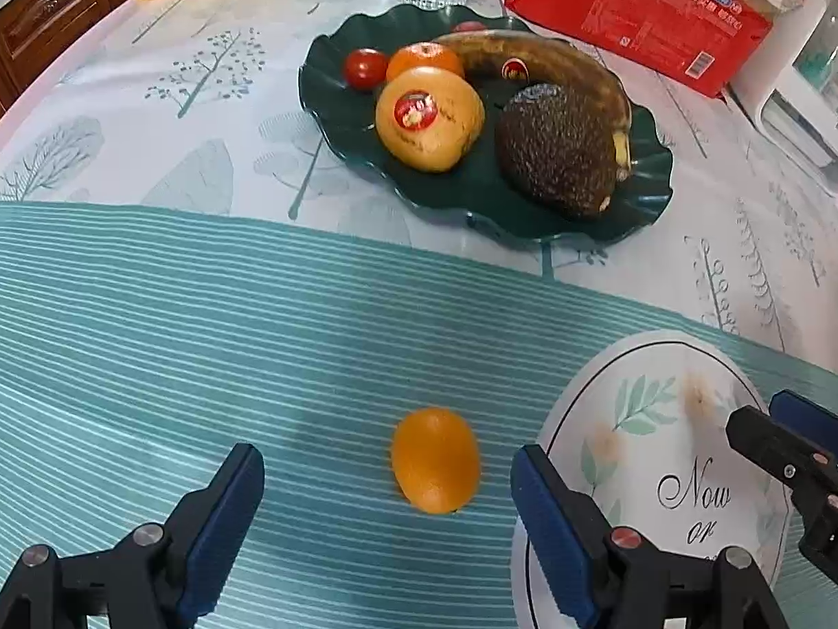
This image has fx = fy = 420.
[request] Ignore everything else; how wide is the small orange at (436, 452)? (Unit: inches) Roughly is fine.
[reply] 1 inch
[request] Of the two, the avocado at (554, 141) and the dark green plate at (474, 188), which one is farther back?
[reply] the dark green plate
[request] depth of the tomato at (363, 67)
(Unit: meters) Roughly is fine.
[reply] 0.21 meters
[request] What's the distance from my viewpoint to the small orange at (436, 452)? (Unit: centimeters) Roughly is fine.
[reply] 13 centimeters
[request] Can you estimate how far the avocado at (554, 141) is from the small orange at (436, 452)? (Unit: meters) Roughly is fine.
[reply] 0.14 meters
